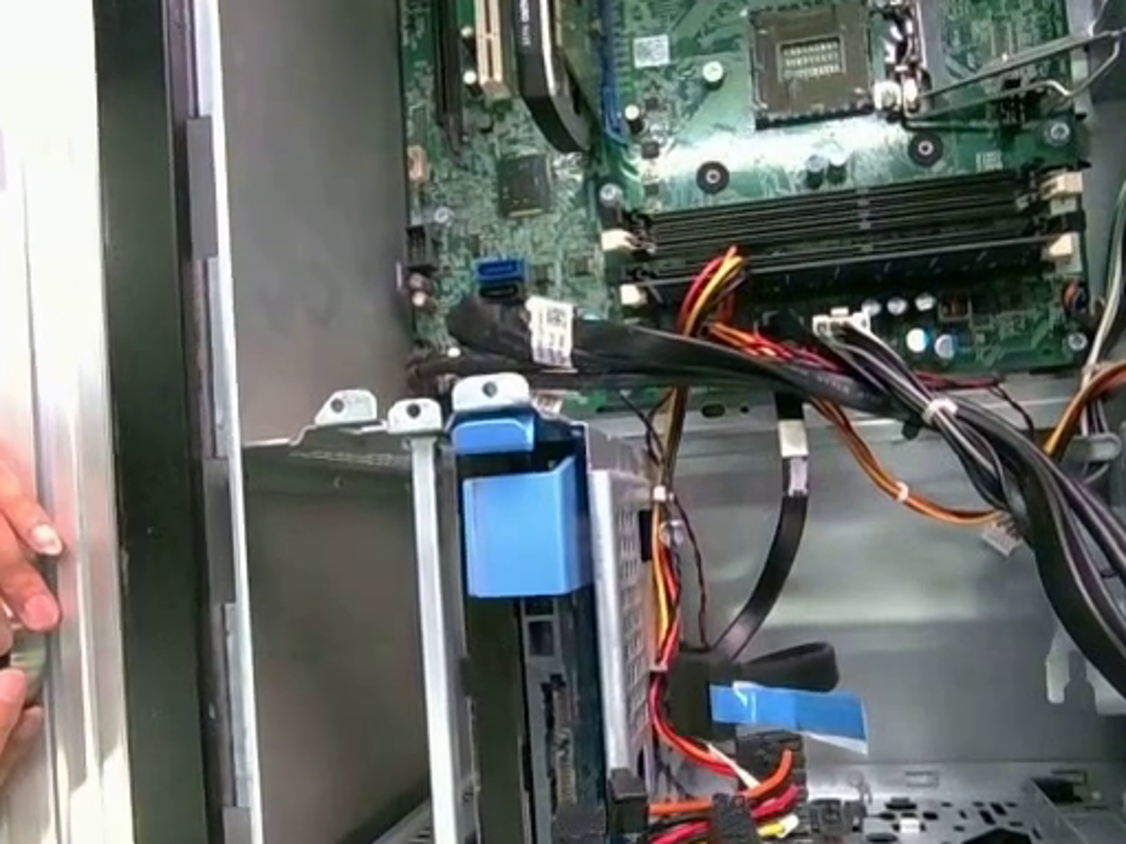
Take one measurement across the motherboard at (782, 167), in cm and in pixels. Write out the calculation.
Actual span ≈ 24.0 cm
Edge pixels: (408, 167), (1078, 167)
Apparent span = 1078 - 408 = 670 px
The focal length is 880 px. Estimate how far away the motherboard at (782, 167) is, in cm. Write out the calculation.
Depth = focal length * actual span / apparent span = 880 * 24.0 / 670 = 31.5 cm
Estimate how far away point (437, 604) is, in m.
0.19
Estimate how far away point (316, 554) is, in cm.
26.4
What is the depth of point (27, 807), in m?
0.40
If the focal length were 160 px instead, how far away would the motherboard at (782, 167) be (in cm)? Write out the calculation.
Depth = focal length * actual span / apparent span = 160 * 24.0 / 670 = 5.7 cm
